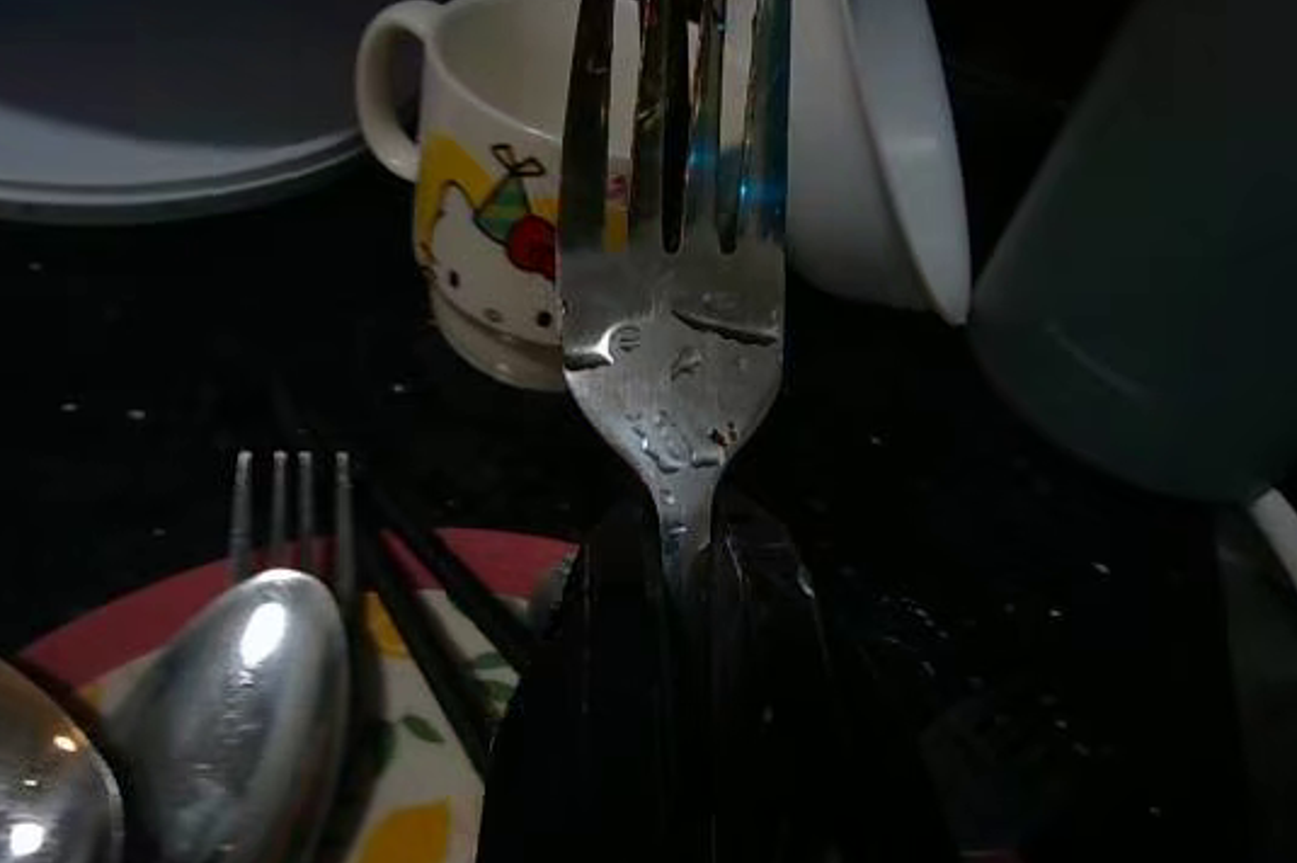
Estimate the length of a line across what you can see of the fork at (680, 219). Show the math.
True size ≈ 2.7 cm
Opposite edges: (561, 217), (781, 222)
Apparent size = √((781 - 561)² + (222 - 217)²) = 220 px
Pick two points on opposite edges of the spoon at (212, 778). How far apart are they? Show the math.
True size ≈ 3.4 cm
Opposite edges: (121, 778), (332, 780)
Apparent size = √((332 - 121)² + (780 - 778)²) = 211 px
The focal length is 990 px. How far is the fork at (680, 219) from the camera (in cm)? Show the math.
Depth = focal length · true size / apparent size = 990 · 2.7 / 220 = 12.2 cm
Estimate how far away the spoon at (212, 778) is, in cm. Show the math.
Depth = focal length · true size / apparent size = 990 · 3.4 / 211 = 16.0 cm
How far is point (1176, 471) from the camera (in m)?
0.305
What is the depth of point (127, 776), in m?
0.161
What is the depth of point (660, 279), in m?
0.118
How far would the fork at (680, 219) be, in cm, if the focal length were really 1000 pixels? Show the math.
Depth = focal length · true size / apparent size = 1000 · 2.7 / 220 = 12.3 cm
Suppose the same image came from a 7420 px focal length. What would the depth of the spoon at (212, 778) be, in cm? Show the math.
Depth = focal length · true size / apparent size = 7420 · 3.4 / 211 = 119.6 cm
